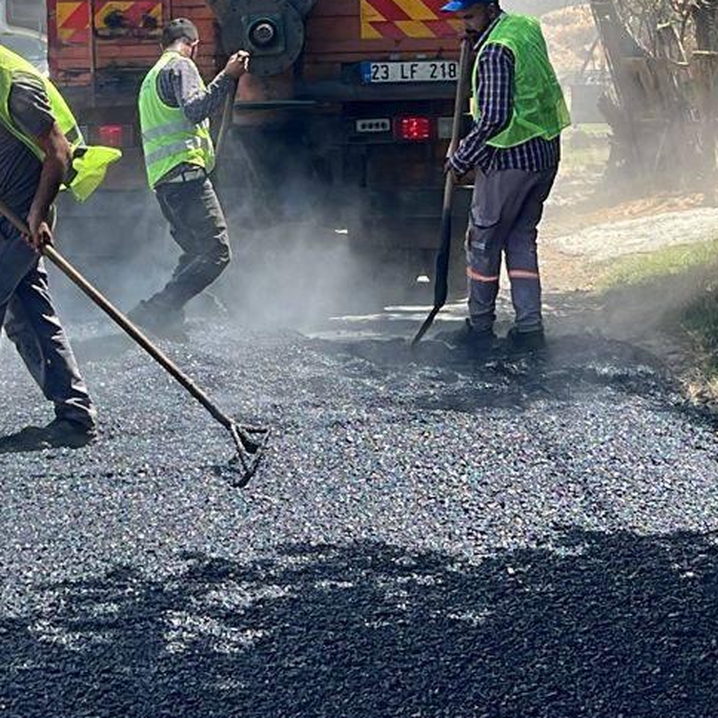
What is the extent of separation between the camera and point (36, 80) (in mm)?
6492

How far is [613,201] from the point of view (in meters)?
14.6

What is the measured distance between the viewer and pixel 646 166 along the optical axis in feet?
48.5

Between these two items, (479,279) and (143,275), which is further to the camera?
(143,275)

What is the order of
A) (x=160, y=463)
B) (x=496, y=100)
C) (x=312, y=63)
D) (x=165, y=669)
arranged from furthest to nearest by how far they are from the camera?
(x=312, y=63) > (x=496, y=100) > (x=160, y=463) > (x=165, y=669)

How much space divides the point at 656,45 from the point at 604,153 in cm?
289

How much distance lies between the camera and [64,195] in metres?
9.84

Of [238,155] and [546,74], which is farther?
[238,155]

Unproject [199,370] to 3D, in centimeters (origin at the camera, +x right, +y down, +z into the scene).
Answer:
(-68, 5, 786)

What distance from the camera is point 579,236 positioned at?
41.2 ft

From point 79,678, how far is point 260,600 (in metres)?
0.68

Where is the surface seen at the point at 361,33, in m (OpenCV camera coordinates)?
(0.01, -1.75, 9.82)

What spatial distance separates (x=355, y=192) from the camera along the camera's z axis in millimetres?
10087

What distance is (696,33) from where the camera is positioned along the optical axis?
14136mm

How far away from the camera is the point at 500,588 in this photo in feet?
16.4

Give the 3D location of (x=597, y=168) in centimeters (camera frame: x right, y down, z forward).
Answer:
(212, -170, 1650)

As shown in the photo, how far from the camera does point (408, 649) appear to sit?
14.9ft

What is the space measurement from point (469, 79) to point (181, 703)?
5.05 m

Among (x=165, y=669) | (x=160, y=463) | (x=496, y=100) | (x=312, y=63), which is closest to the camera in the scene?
(x=165, y=669)

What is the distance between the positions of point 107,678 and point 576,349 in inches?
174

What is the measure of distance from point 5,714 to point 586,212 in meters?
10.6

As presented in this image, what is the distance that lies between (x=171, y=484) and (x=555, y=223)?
829 cm
